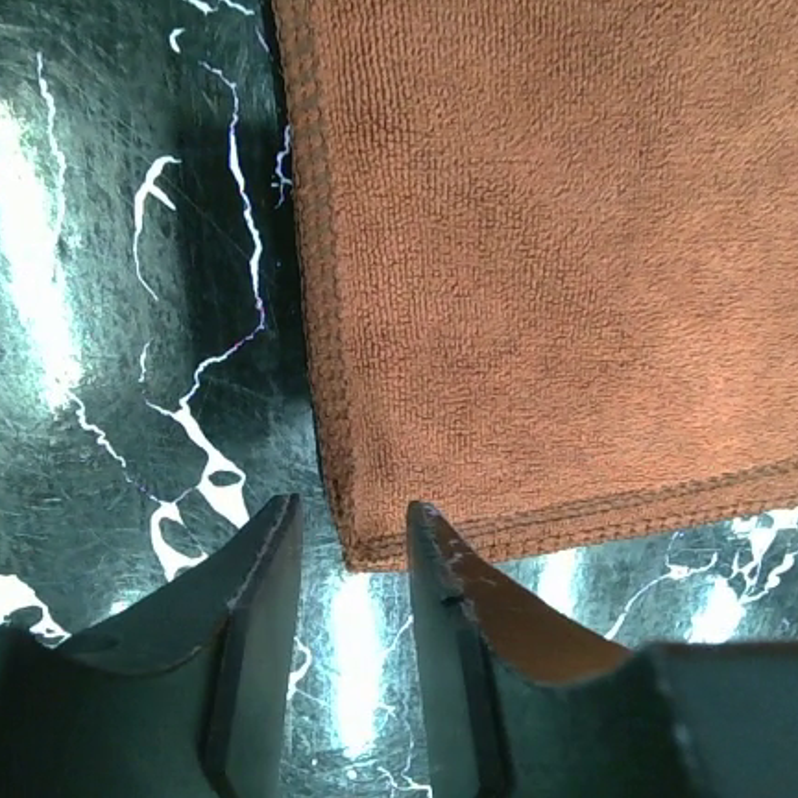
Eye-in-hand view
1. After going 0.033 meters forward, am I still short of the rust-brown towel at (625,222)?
Yes
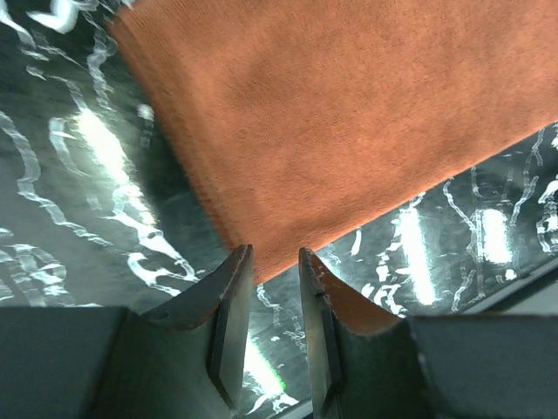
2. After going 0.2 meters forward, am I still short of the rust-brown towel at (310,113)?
No
